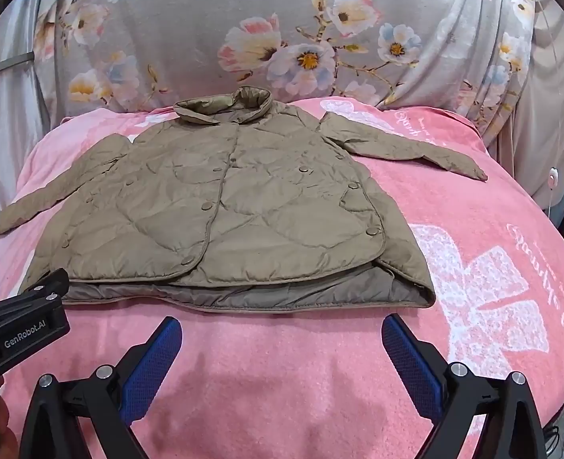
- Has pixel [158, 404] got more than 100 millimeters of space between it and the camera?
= Yes
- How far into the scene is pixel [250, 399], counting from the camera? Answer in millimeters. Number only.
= 144
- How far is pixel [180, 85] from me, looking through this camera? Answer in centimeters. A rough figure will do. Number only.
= 63
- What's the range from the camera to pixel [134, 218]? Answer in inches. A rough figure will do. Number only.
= 10
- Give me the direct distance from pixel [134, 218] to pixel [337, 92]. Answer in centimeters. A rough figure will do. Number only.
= 75
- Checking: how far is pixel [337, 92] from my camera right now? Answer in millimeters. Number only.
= 734
